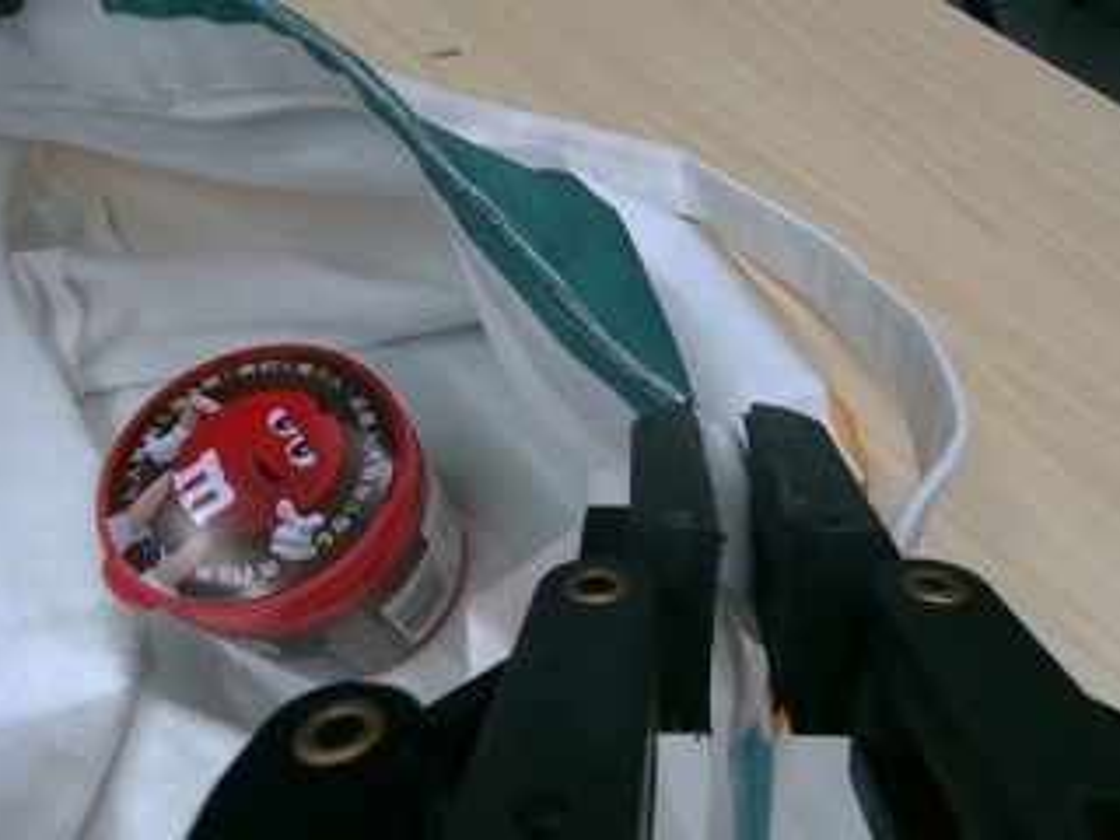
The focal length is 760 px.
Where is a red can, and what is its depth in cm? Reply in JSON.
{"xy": [278, 523], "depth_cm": 15.4}
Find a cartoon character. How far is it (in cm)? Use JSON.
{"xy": [246, 449], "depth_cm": 16.1}
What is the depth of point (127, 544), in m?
0.15
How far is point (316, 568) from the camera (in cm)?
15.2
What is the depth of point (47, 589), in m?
0.20
